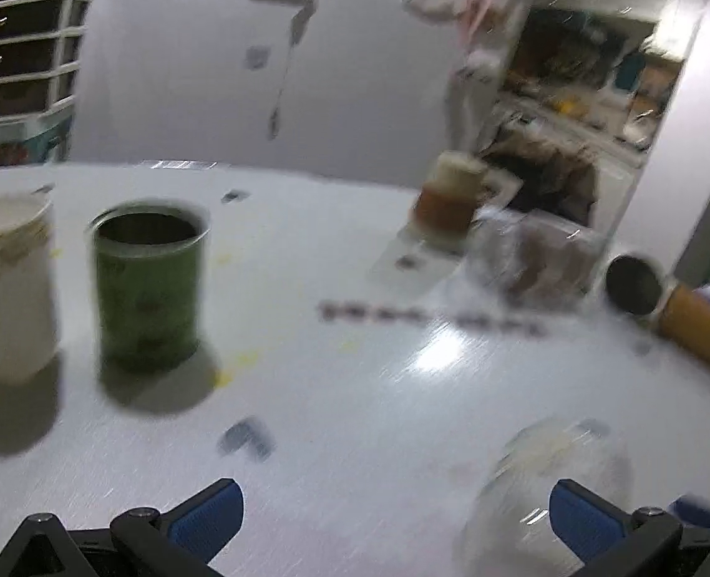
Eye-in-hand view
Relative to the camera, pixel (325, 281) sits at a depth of 0.410 meters.
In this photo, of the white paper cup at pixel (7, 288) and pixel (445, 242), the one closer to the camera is the white paper cup at pixel (7, 288).
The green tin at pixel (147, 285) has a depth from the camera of 0.241 meters.
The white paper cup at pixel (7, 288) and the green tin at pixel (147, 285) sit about 0.082 meters from each other.
